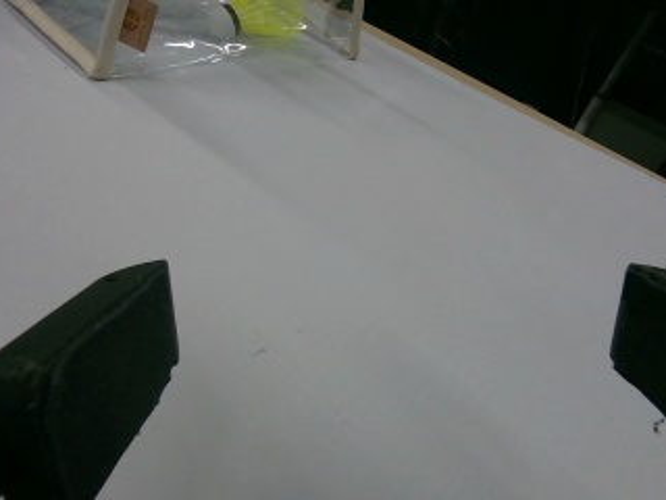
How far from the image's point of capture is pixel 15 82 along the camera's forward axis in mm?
284

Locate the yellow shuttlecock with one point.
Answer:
(269, 17)

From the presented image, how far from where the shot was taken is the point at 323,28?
46.6 cm

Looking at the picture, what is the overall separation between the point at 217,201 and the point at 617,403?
0.22 metres

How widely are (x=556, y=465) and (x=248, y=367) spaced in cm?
12.5

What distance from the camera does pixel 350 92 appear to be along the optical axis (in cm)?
38.3

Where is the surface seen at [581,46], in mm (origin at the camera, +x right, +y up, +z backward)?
(872, 711, -1532)

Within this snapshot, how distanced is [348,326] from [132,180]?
0.14m

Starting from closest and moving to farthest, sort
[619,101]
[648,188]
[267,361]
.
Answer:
[267,361], [648,188], [619,101]

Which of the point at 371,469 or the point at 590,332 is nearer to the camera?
the point at 371,469

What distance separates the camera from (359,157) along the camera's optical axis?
30.6cm

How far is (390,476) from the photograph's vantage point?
154 mm

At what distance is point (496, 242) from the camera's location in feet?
0.88

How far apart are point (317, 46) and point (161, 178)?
0.875ft

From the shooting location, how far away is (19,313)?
169 millimetres

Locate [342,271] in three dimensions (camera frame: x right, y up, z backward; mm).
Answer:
(5, -11, -222)

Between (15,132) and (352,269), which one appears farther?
(15,132)

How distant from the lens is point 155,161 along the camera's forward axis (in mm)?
255

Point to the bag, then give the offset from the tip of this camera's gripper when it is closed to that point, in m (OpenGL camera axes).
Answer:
(123,32), offset (-0.150, 0.150, -0.187)
